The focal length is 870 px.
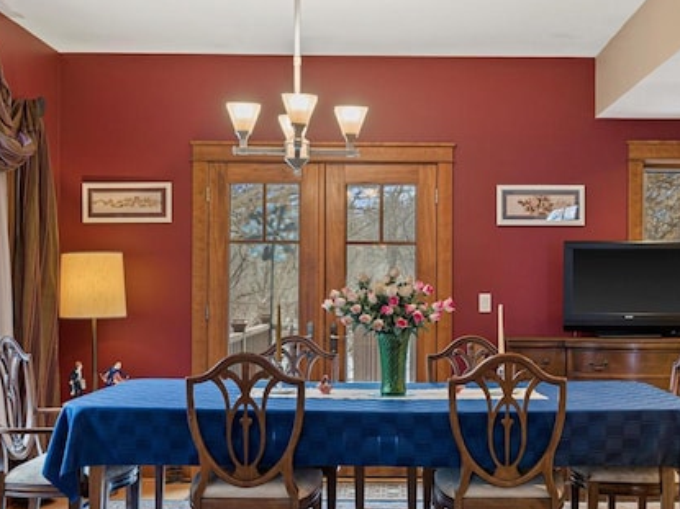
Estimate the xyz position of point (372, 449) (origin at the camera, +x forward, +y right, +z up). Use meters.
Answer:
(3.42, 0.13, -0.78)

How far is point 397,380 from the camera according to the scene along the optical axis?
3917 millimetres

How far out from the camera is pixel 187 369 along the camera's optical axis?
19.1ft

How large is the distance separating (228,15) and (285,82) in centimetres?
86

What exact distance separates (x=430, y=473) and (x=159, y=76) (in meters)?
3.32

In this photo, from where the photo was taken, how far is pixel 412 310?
3.74m

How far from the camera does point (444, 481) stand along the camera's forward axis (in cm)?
352

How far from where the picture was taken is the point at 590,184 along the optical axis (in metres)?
5.71

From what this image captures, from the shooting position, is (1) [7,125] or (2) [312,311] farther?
(2) [312,311]

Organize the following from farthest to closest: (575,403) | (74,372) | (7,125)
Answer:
(74,372)
(7,125)
(575,403)

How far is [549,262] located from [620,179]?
0.73 metres

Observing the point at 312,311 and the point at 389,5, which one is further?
the point at 312,311

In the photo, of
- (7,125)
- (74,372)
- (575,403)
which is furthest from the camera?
(74,372)

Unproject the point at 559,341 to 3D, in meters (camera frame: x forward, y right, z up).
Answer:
(5.18, 1.34, -0.53)

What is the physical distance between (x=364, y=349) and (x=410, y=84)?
70.5 inches

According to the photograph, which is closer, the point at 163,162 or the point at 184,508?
the point at 184,508

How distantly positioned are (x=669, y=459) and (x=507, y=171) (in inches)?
108

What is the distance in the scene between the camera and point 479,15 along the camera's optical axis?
492 cm

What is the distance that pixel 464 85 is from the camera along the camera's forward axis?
578 cm

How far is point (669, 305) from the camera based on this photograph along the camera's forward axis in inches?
212

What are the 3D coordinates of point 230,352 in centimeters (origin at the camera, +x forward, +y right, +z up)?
(581, -73, -66)

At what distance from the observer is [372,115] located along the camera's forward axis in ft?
18.9

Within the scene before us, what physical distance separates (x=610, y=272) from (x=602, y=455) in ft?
7.55
